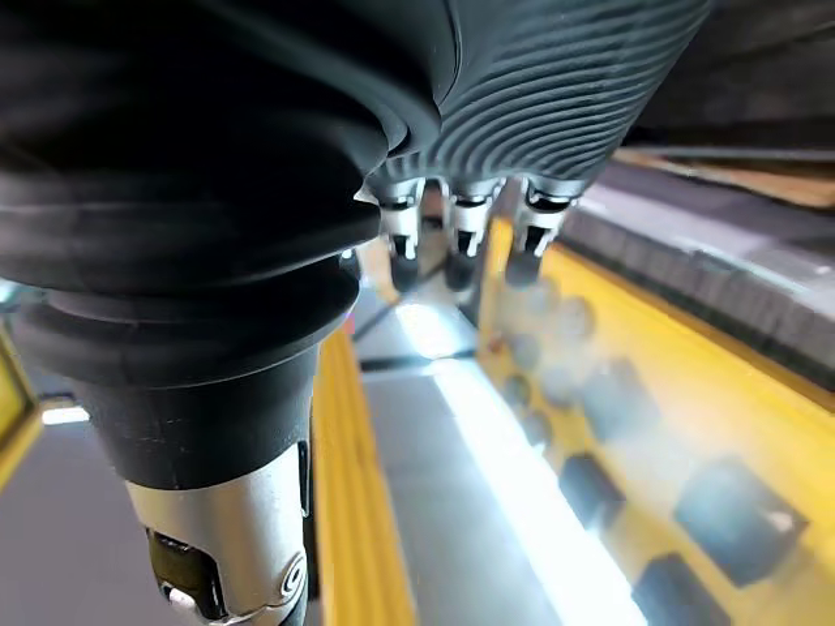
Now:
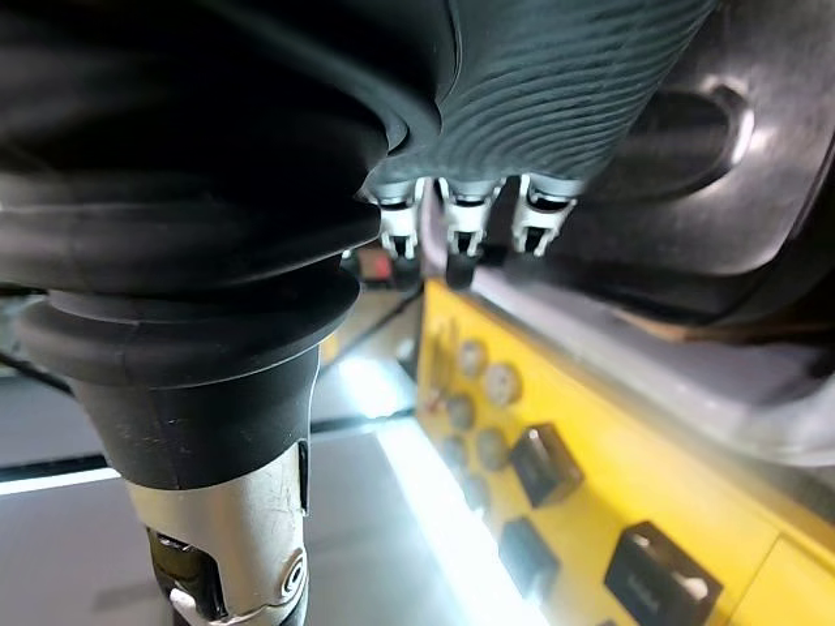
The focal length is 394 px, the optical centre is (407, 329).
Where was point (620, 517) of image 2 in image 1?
[698, 452]
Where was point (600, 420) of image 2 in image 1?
[684, 354]
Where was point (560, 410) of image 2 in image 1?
[638, 344]
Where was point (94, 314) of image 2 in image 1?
on the gripper
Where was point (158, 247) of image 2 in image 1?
on the gripper
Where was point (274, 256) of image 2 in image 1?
on the gripper
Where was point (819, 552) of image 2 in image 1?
out of view
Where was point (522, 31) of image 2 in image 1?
on the gripper
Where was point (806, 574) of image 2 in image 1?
out of view
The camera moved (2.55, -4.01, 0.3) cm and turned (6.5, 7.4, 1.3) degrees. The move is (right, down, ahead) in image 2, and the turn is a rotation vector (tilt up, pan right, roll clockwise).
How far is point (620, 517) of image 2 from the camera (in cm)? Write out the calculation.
Match in image 1: (698, 452)
Lens distortion: small
Corrected for the turn = (698, 452) rotated by (-6.5, -7.4, -1.3) degrees = (638, 485)
Parallax in y = 485 - 517 = -32 px
Pixels from centre = 485 - 329 = 156 px
Depth = (focal length * move down - pixels from centre * move ahead) / parallax = (394 * (-4.01) - 156 * 0.3) / (-32) = (-1579.94 - 46.8) / (-32) = -1626.74 / (-32) = 50.8 cm
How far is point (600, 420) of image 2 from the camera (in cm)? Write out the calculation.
Match in image 1: (684, 354)
Lens distortion: small
Corrected for the turn = (684, 354) rotated by (-6.5, -7.4, -1.3) degrees = (618, 390)
Parallax in y = 390 - 420 = -30 px
Pixels from centre = 390 - 329 = 61 px
Depth = (focal length * move down - pixels from centre * move ahead) / parallax = (394 * (-4.01) - 61 * 0.3) / (-30) = (-1579.94 - 18.3) / (-30) = -1598.24 / (-30) = 53.3 cm
